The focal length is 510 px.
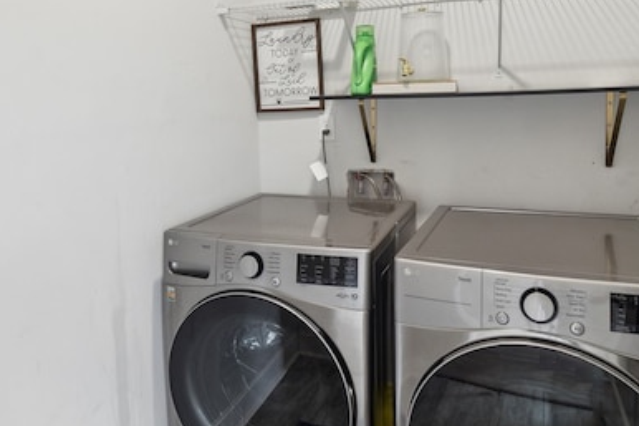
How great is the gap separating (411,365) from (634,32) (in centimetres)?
130

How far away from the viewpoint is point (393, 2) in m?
1.90

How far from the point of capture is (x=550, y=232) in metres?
1.54

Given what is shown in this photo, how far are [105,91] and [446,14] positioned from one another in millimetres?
1232

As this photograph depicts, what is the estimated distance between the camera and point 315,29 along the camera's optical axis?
78.5 inches

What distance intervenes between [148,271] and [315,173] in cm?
79

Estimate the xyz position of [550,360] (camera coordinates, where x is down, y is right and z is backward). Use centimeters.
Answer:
(31, 49, -116)

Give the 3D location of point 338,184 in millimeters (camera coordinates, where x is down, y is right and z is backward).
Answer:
(-122, 74, -2105)

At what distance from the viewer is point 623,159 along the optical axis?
174 cm

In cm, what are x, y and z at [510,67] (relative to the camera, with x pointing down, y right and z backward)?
(-52, 68, -181)

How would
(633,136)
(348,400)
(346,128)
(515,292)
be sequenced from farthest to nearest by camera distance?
1. (346,128)
2. (633,136)
3. (348,400)
4. (515,292)

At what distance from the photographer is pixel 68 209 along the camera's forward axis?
1.24 meters

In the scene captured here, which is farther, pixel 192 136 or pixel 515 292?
pixel 192 136

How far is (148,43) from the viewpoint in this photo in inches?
58.1

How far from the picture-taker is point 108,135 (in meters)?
1.34

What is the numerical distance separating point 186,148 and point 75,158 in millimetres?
481

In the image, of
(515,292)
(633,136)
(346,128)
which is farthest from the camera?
(346,128)

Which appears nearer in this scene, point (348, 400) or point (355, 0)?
point (348, 400)

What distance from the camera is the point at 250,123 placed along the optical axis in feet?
6.93

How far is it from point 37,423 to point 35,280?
1.08 feet

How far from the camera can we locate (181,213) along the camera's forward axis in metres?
1.68

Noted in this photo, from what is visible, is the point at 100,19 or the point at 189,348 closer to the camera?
the point at 100,19

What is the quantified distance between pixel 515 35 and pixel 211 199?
1.23 m
